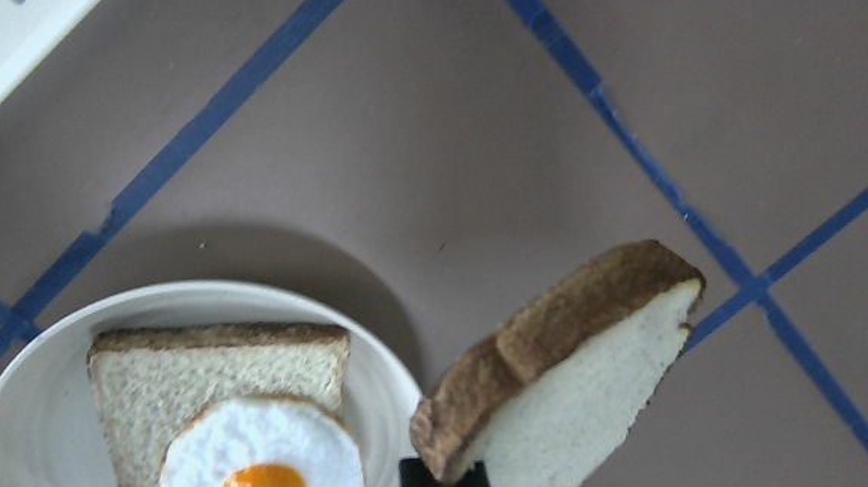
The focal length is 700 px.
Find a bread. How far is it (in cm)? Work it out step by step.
Position in the image: (548, 393)
Opposite edges: (483, 459), (676, 256)
Size in pixels = √((676 − 483)² + (459 − 256)²) = 280 px
Real size ≈ 6.3 cm
Distance from the camera = focal length × real size ÷ size in pixels = 700 × 6.3 ÷ 280 = 15.8 cm
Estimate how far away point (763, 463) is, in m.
0.384
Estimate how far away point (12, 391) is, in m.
0.282
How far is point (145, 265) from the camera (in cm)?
29.2
